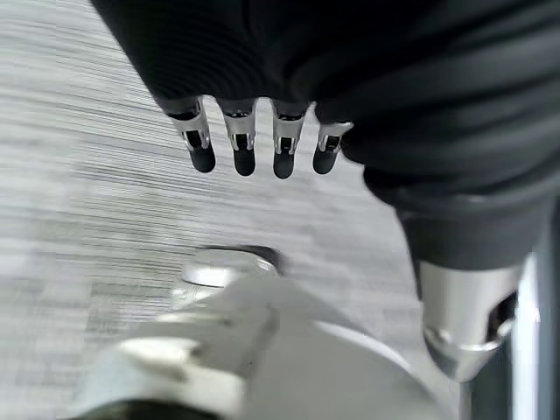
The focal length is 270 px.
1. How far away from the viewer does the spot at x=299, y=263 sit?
67.2 cm
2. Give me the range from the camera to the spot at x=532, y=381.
63.8 cm
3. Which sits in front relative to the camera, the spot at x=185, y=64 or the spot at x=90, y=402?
the spot at x=185, y=64
